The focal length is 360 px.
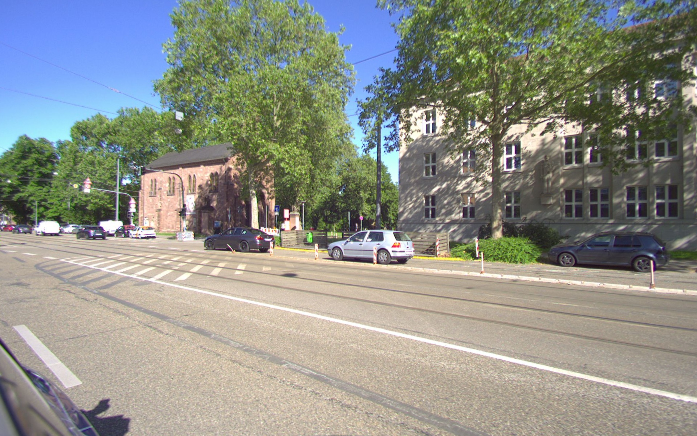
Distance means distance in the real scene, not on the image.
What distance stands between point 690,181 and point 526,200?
844cm

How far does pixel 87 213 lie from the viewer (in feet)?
240

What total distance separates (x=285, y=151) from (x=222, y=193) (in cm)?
2142

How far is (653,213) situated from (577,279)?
14256 mm

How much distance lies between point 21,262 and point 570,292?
2059 cm

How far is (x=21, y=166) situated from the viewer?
75.7 m

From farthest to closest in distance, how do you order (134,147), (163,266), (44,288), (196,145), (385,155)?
1. (196,145)
2. (134,147)
3. (385,155)
4. (163,266)
5. (44,288)

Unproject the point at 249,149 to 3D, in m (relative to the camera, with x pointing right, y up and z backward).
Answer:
(-7.43, 5.21, -28.72)

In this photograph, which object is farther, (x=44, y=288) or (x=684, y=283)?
(x=684, y=283)

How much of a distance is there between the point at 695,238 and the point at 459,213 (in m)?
13.5

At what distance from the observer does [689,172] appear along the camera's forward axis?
66.9ft

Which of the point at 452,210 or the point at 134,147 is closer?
the point at 452,210

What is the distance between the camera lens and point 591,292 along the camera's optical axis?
8866mm

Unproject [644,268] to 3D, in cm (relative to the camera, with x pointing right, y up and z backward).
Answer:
(1126, -187, -1352)

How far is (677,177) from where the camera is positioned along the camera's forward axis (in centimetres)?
2089

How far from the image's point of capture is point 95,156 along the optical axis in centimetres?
6345

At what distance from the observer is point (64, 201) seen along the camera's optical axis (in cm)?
7872

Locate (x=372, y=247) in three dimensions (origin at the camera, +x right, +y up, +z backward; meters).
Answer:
(1.23, -1.25, -15.29)

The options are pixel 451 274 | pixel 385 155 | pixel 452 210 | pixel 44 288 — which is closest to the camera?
pixel 44 288

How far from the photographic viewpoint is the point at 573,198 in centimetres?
2419

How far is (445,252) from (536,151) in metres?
11.4

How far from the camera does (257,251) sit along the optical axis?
67.9ft
